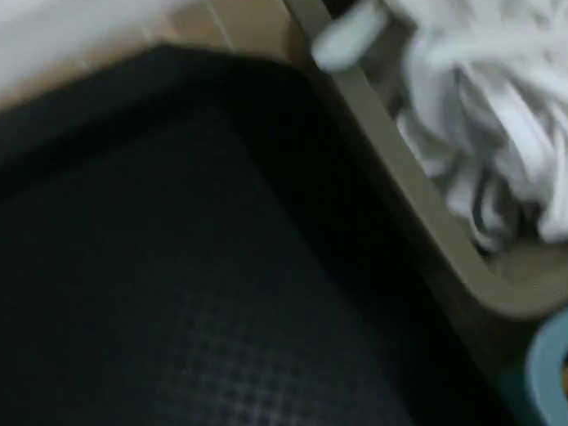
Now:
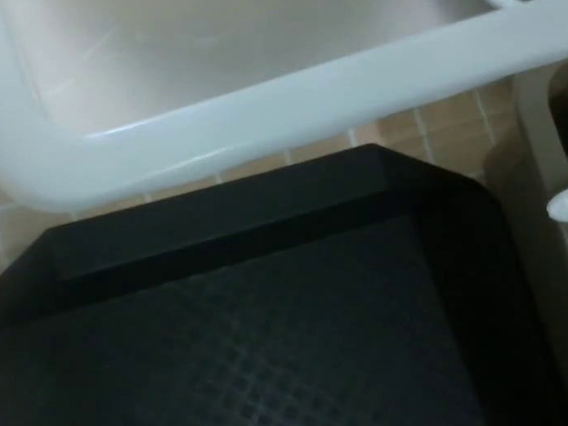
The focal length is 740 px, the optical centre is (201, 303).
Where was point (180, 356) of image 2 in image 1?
[8, 285]
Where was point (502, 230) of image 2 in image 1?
[307, 99]
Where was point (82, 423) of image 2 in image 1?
out of view
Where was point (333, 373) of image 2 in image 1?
[167, 271]
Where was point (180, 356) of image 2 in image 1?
[8, 284]
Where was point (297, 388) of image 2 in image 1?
[134, 293]
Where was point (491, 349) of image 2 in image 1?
[321, 218]
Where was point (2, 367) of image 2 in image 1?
out of view
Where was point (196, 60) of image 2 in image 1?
out of view
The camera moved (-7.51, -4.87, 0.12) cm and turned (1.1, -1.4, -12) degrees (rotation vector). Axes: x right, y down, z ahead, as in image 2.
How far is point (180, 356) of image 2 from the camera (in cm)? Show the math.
Match in image 1: (8, 285)
Lens distortion: small
Corrected for the turn = (8, 285) rotated by (-1.1, 1.4, 12) degrees = (34, 262)
Shift in x = 34 - 180 = -146 px
Pixels from centre = 34 - 201 = -167 px
Depth = (focal length * move right - pixels from centre * move ahead) / shift = (740 * (-7.51) - (-167) * 0.12) / (-146) = (-5557.4 - (-20.04)) / (-146) = -5537.36 / (-146) = 37.9 cm
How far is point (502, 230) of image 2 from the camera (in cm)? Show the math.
Match in image 1: (307, 99)
Lens distortion: small
Corrected for the turn = (307, 99) rotated by (-1.1, 1.4, 12) degrees = (364, 142)
Shift in x = 364 - 502 = -138 px
Pixels from centre = 364 - 201 = 163 px
Depth = (focal length * move right - pixels from centre * move ahead) / shift = (740 * (-7.51) - 163 * 0.12) / (-138) = (-5557.4 - 19.56) / (-138) = -5576.96 / (-138) = 40.4 cm
